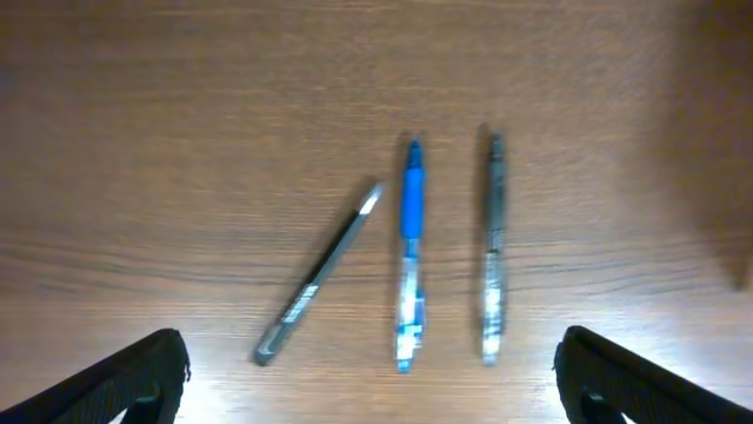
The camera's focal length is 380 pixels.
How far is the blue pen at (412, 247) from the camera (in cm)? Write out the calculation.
Physical span ≈ 14.3 cm
Endpoints: (408, 371), (417, 141)
Span in the image = √((417 - 408)² + (371 - 141)²) = 230 px
Depth = focal length × physical span / span in the image = 380 × 14.3 / 230 = 23.6 cm
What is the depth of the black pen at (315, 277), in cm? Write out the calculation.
Physical span ≈ 14.0 cm
Endpoints: (258, 362), (381, 182)
Span in the image = √((381 - 258)² + (362 - 182)²) = 218 px
Depth = focal length × physical span / span in the image = 380 × 14.0 / 218 = 24.4 cm
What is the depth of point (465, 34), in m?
0.218
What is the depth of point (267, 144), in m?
0.228
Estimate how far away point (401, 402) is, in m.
0.249
